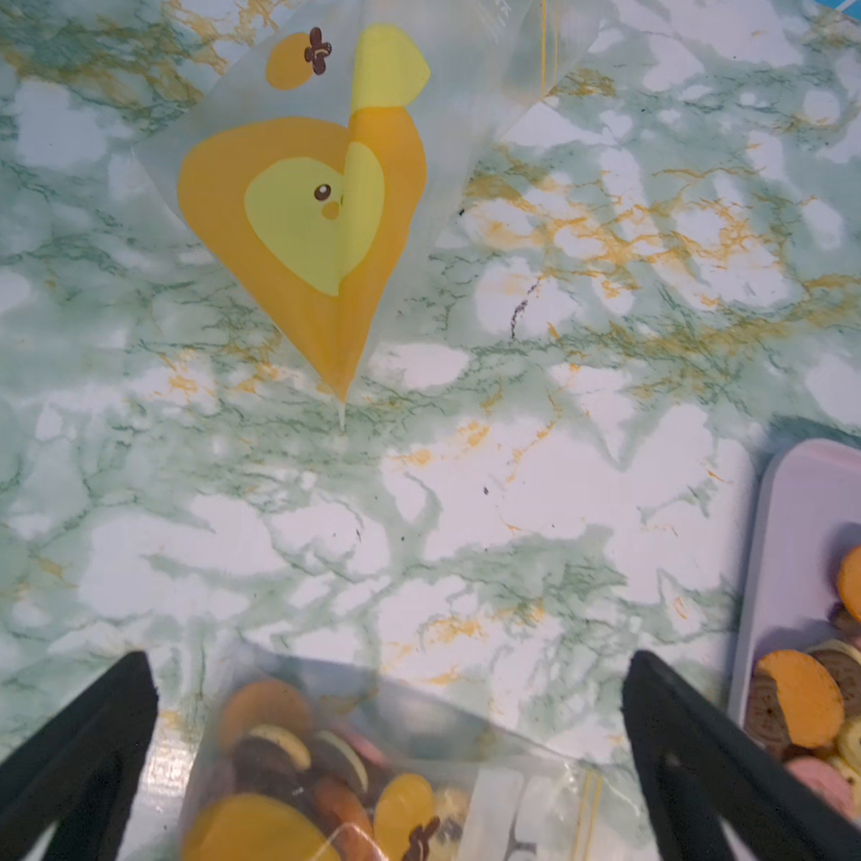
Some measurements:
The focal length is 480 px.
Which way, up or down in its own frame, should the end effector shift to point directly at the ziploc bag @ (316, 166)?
up
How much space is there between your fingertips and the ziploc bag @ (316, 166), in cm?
18.1 cm
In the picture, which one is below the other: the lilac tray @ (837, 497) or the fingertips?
the fingertips
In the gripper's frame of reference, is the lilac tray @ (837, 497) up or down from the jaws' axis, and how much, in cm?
8.9 cm down
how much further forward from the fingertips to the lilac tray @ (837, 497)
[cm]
17.1 cm
